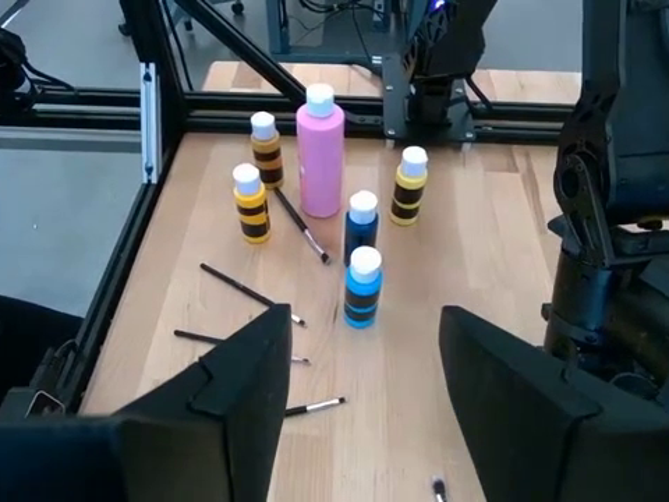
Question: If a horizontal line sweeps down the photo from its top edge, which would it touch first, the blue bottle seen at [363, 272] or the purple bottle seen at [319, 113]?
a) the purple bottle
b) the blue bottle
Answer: a

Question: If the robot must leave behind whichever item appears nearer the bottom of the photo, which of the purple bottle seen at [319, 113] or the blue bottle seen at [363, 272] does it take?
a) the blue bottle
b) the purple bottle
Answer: b

